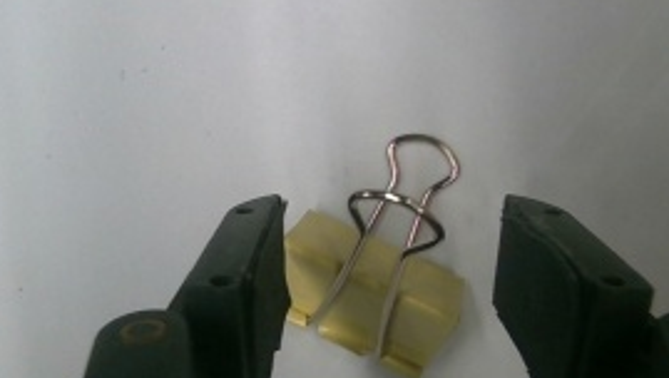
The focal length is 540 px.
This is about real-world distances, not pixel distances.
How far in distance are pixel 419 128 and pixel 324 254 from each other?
4.1cm

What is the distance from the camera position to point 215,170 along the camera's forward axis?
14.2cm

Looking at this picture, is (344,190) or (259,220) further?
(344,190)

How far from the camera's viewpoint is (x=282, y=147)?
14.0cm

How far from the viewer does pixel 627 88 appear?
12.8cm

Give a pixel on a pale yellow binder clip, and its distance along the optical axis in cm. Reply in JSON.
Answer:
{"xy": [421, 307], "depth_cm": 11.2}

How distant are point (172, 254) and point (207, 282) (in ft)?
0.238

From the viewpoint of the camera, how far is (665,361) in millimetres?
63

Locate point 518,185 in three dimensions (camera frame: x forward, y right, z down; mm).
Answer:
(132, 45, -1)

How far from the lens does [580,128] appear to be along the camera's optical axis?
13.0 cm

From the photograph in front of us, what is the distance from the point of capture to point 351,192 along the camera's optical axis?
0.449ft

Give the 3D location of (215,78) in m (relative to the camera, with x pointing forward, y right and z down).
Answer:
(0.142, -0.031, -0.028)

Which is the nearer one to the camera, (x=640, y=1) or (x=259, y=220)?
(x=259, y=220)

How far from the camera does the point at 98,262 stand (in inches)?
5.75

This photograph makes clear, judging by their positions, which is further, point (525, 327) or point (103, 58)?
point (103, 58)

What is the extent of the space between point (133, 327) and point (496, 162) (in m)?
0.093

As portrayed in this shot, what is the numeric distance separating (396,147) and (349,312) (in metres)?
0.042

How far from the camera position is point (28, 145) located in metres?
0.149
